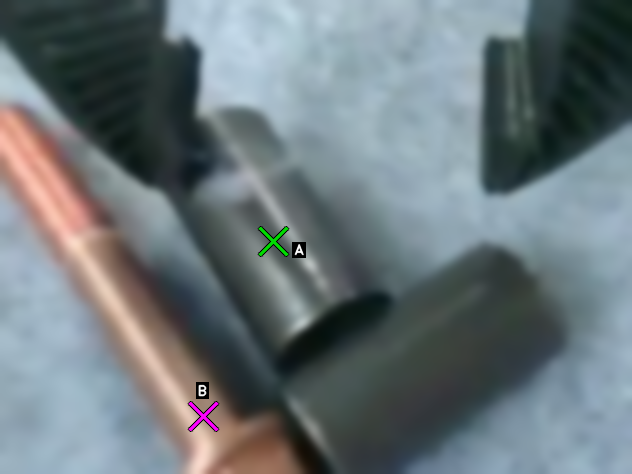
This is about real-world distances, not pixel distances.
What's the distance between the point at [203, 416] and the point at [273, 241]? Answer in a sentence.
The distance separating the point at [203, 416] and the point at [273, 241] is roughly 2.5 cm.
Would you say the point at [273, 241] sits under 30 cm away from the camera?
Yes
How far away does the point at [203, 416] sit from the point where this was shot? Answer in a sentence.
The distance from the camera to the point at [203, 416] comes out to 11.7 cm.
